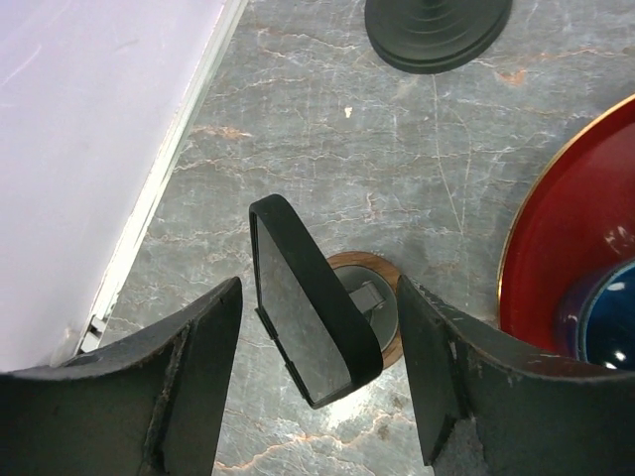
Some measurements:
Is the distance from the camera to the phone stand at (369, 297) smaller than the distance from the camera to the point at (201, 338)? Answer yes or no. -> no
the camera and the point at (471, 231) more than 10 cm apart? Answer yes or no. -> yes
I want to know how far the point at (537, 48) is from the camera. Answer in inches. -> 11.0 in
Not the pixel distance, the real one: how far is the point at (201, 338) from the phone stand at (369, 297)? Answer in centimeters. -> 19.4 cm
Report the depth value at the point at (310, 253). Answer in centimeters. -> 12.6 cm
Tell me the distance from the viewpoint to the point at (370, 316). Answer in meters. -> 0.283 m
